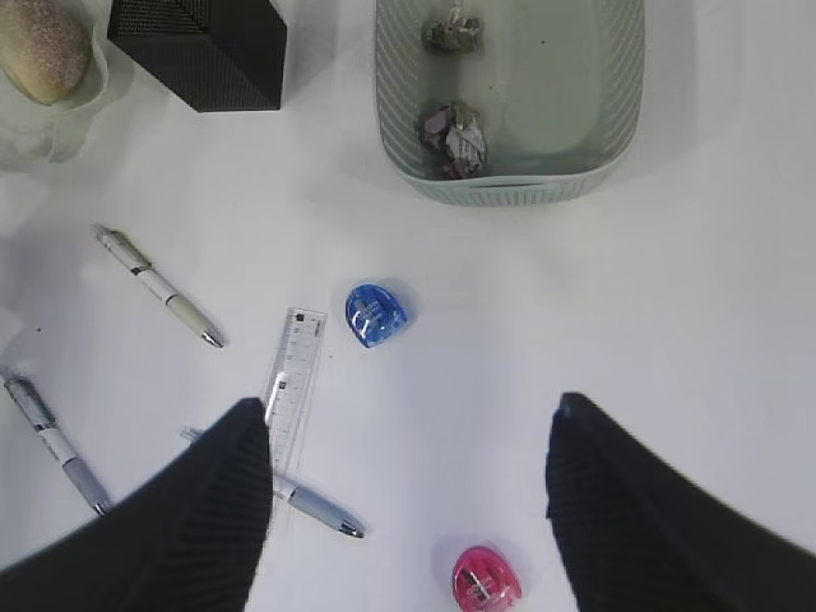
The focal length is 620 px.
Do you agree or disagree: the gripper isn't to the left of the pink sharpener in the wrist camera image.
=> disagree
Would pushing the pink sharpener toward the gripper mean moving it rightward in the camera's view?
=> no
